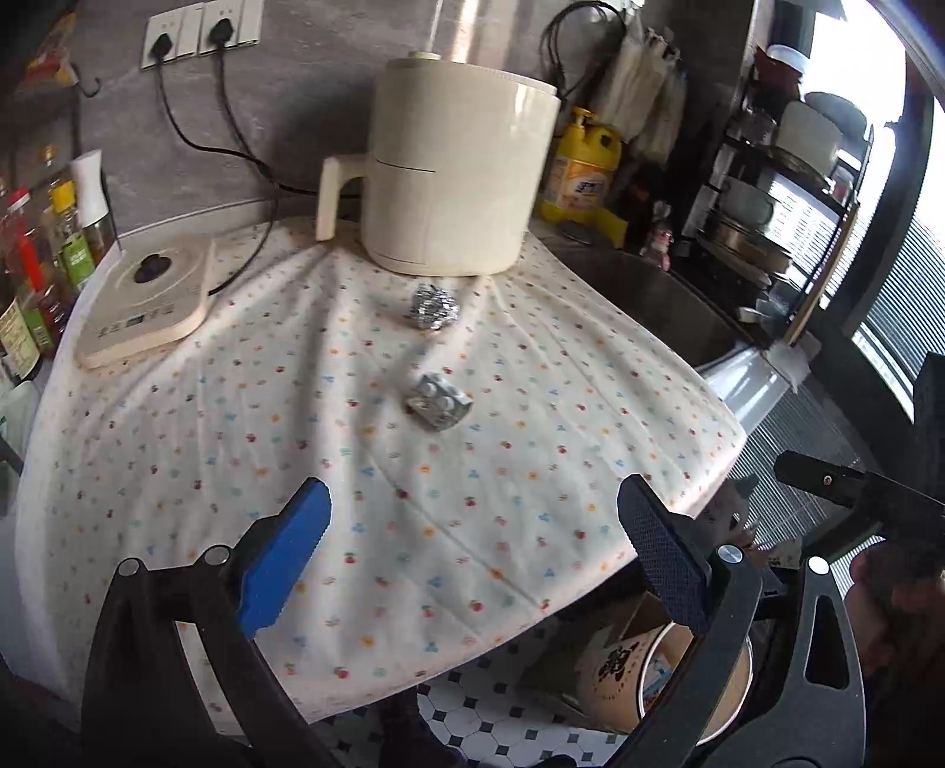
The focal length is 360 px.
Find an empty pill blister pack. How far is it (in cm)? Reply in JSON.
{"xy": [439, 402], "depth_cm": 26.6}
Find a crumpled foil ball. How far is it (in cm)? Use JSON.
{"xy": [434, 305], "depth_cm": 32.6}
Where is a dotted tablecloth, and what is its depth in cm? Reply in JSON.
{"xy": [237, 449], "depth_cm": 22.0}
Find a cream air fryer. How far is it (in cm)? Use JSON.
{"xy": [455, 171], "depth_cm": 32.3}
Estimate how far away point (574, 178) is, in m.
0.590
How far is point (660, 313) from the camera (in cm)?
65.5
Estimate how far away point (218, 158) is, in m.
0.350
